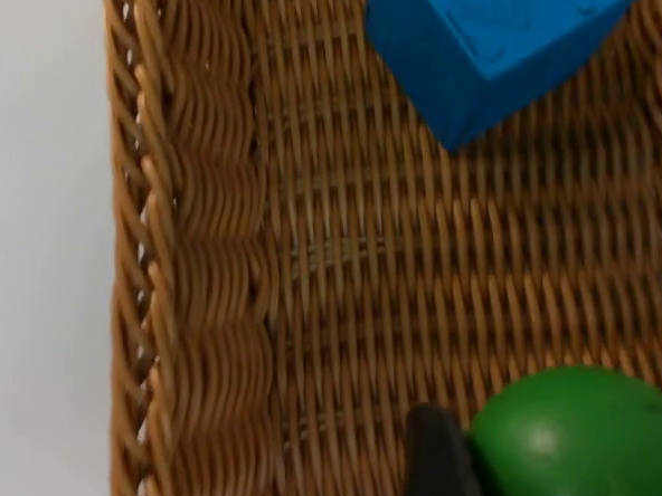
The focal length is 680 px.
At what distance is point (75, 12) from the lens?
0.242m

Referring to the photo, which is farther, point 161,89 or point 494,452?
point 161,89

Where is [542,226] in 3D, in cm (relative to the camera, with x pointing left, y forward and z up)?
(-6.6, 21.4, 0.7)

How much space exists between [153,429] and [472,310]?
10.3cm

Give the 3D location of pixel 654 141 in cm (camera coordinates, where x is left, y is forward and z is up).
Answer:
(-10.2, 22.1, 3.4)

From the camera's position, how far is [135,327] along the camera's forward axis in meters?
0.154

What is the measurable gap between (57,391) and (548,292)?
15.4 centimetres

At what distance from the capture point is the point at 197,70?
7.70 inches

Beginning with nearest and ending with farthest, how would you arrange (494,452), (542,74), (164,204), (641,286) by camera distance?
(494,452)
(164,204)
(542,74)
(641,286)

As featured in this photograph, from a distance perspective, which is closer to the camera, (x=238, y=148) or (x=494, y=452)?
(x=494, y=452)

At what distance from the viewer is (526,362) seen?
20.4 centimetres

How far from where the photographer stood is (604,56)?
225 millimetres

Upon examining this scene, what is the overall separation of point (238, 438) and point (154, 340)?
0.138ft

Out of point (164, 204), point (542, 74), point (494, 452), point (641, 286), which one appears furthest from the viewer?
point (641, 286)

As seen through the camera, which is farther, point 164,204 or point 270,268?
point 270,268

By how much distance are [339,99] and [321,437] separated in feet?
0.348

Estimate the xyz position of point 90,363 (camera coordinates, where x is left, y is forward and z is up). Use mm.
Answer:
(75, 212, -36)

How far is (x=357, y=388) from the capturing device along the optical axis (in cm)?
20.2

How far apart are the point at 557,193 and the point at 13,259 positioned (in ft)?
0.571

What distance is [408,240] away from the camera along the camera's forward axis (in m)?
0.210

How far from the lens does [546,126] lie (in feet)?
0.722

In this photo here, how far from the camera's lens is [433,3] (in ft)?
0.549

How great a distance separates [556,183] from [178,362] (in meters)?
0.130
